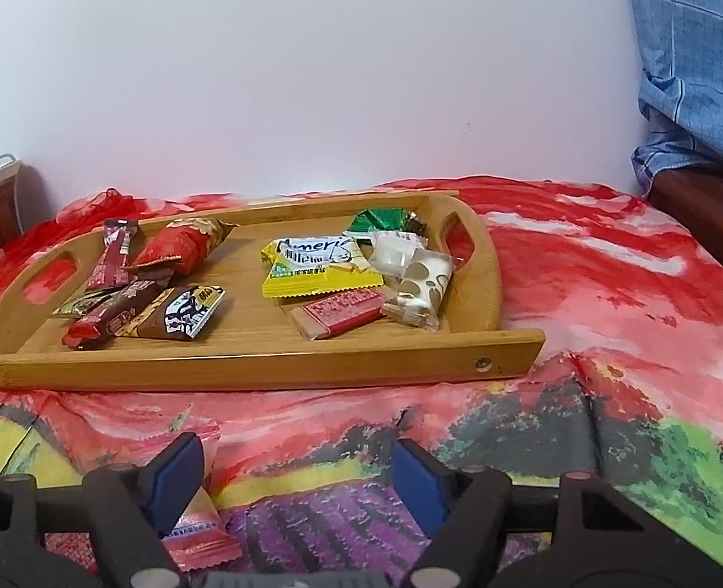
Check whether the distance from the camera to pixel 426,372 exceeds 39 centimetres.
No

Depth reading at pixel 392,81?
Roughly 58.8 centimetres

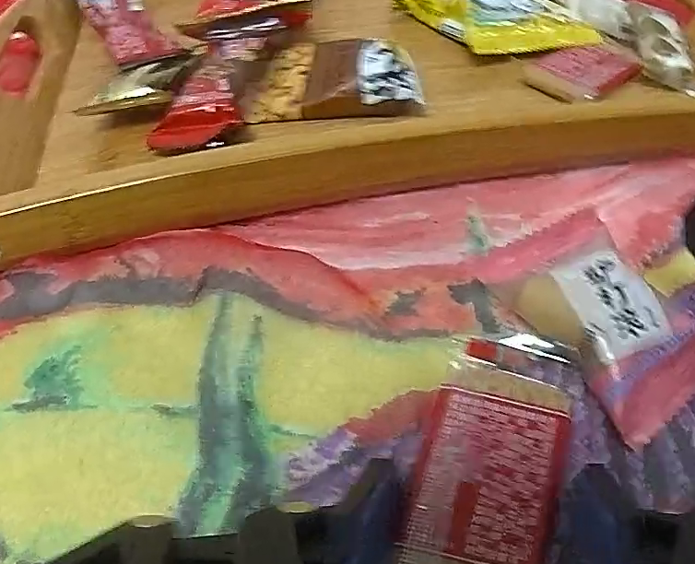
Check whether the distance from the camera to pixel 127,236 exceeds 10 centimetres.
Yes

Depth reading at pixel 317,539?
Roughly 10.0 centimetres

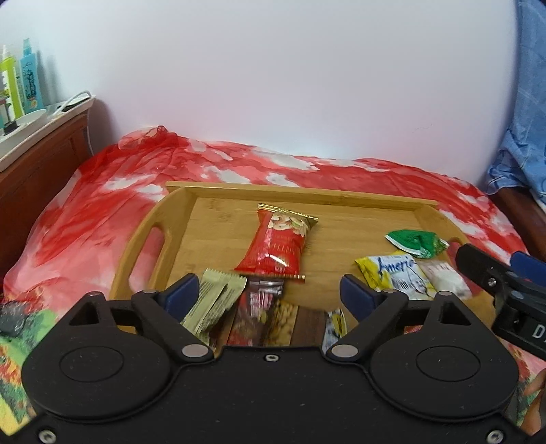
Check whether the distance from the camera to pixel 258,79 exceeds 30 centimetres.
Yes

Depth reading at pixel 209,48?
Roughly 38.4 centimetres

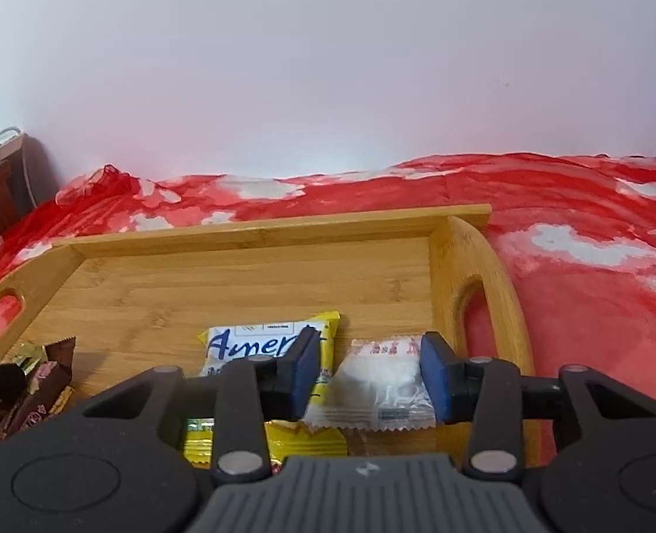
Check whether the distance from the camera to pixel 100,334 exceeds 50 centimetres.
No

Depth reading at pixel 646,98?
Roughly 35.9 centimetres

